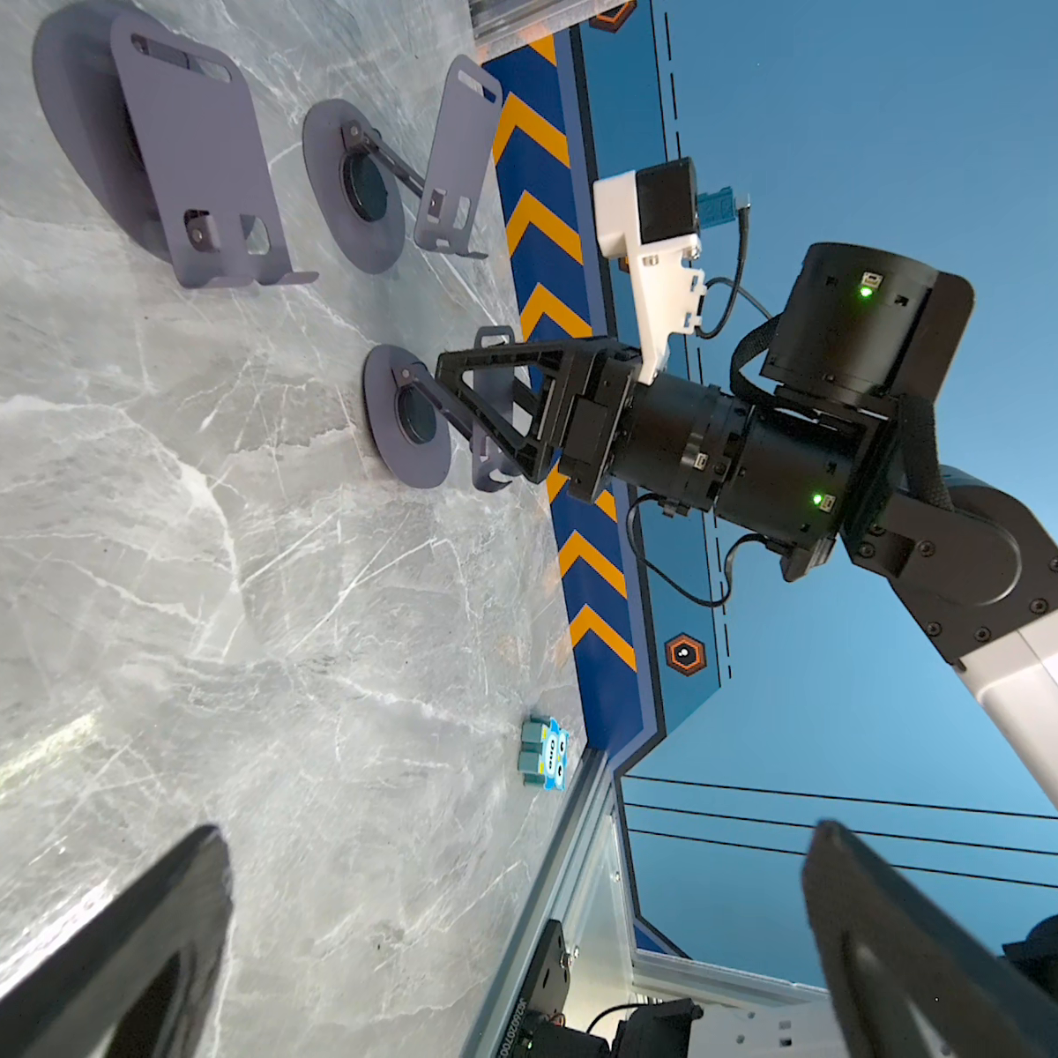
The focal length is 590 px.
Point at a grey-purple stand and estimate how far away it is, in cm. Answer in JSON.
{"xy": [144, 97], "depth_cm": 20.1}
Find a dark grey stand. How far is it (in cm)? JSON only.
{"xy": [408, 402], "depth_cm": 36.5}
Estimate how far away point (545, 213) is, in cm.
57.7
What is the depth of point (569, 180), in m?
0.562
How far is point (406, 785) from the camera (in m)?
0.341
